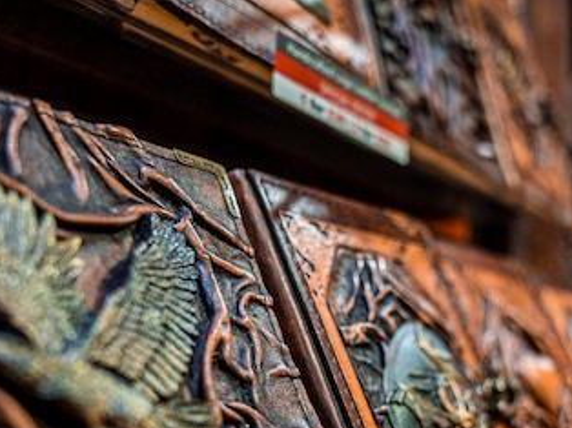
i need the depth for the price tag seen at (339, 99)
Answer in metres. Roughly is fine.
About 0.43 metres.
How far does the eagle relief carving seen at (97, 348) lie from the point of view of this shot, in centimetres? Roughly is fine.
About 28 centimetres.
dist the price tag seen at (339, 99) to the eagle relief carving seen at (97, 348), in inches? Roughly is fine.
About 7 inches.
